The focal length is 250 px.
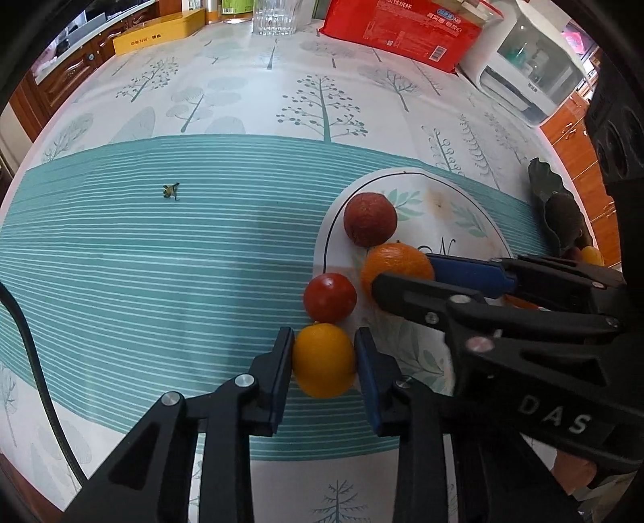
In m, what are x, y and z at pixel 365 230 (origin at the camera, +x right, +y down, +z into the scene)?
(0.026, -0.024, 0.139)

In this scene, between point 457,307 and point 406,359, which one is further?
point 406,359

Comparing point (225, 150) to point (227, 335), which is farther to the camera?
point (225, 150)

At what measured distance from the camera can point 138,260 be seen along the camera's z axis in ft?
0.42

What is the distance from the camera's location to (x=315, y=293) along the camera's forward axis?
0.12m

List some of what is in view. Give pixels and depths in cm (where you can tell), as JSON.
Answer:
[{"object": "white machine", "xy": [527, 68]}, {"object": "yellow box", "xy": [159, 29]}, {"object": "dark green leaf-shaped dish", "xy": [542, 180]}, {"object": "clear glass", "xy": [276, 15]}, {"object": "white round mat", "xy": [475, 209], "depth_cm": 20.0}, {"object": "small yellow fruit", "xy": [324, 360], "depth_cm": 10.4}]

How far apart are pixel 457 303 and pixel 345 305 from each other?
0.06m

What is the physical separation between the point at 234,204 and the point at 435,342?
6.40 inches

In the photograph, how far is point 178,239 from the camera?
0.452 feet

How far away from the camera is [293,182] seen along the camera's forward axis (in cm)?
16.6

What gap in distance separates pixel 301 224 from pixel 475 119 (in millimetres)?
350

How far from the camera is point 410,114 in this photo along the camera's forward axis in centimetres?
22.9

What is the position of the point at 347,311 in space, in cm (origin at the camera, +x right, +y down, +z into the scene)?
(1.4, 2.0, 12.9)

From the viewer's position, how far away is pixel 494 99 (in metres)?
0.35

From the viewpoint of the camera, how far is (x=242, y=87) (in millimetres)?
195

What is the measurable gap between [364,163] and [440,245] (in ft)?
0.29

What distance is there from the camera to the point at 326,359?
0.10 metres
